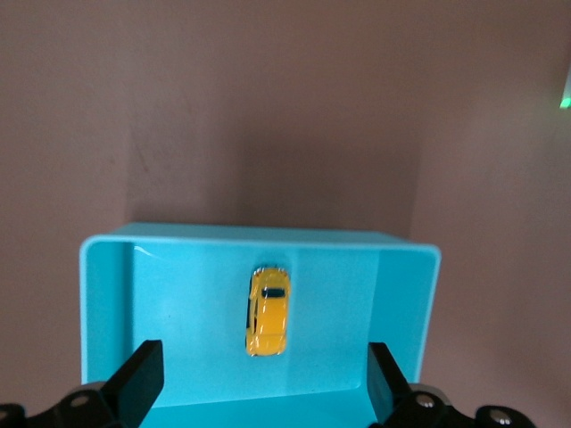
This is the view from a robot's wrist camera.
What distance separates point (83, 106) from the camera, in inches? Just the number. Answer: 12.9
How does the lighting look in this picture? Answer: The lighting is fairly dim and soft, with a faint shadow beside the bin.
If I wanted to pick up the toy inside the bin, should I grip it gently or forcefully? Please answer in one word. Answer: Gently
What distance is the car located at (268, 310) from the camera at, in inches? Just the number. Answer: 14.5
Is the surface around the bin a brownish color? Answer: Yes, it's brownish.
